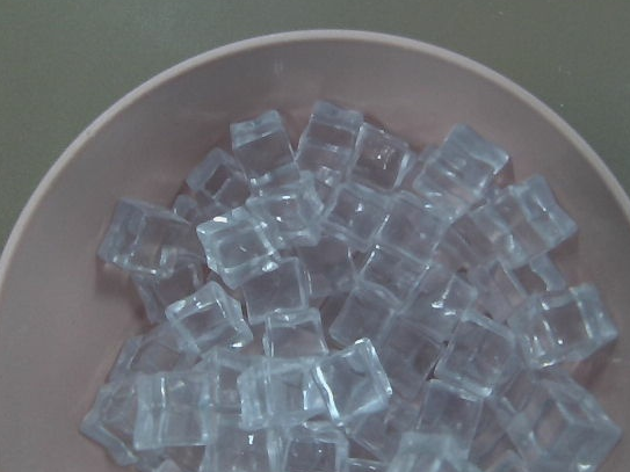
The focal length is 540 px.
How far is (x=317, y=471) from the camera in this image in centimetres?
18.9

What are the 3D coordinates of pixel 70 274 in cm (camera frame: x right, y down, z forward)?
(-8.3, 1.3, 18.6)

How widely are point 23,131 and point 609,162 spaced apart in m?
0.29

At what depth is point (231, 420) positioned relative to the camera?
0.623 feet

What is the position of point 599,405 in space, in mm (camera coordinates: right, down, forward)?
(94, 56, 177)

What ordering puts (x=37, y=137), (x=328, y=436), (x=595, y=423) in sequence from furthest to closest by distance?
(x=37, y=137), (x=328, y=436), (x=595, y=423)

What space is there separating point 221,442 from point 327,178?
0.10 m

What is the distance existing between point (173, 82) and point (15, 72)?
0.531 ft

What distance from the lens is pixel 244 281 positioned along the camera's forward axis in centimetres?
20.2

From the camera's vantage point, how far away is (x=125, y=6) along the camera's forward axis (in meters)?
0.29

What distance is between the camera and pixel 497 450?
189mm

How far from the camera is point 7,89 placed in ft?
0.93

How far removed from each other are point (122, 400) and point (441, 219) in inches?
5.12

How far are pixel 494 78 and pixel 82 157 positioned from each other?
0.13 metres

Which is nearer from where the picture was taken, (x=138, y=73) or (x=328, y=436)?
(x=328, y=436)

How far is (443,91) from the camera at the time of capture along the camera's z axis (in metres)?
0.18

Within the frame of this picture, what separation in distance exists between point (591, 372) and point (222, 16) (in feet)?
0.79

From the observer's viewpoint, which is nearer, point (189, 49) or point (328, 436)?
point (328, 436)

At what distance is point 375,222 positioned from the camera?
203mm

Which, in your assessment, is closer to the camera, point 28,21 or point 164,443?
point 164,443

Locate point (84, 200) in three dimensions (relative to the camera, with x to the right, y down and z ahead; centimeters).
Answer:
(-7.7, -1.2, 18.1)

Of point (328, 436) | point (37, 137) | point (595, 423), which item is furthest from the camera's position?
point (37, 137)

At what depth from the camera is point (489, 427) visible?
0.628ft
